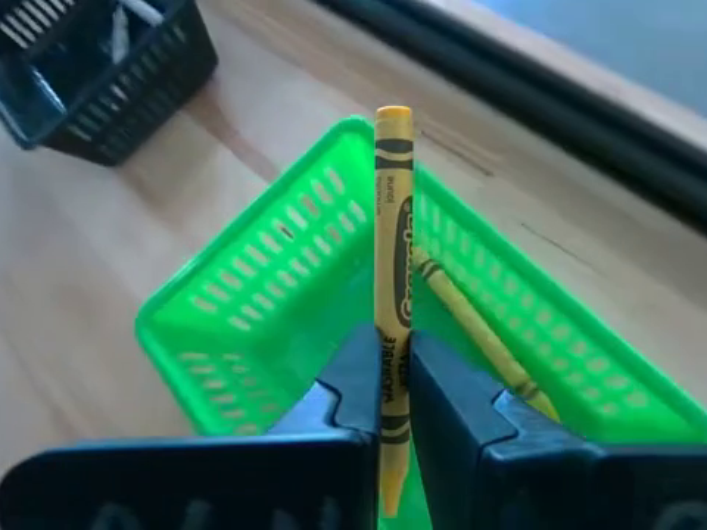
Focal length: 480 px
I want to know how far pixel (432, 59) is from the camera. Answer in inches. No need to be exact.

9

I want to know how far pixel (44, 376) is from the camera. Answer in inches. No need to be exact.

10

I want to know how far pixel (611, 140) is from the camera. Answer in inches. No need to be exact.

8

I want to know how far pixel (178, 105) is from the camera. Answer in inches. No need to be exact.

11

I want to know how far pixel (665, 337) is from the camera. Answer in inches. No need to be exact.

7

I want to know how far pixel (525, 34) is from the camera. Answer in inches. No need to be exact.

9

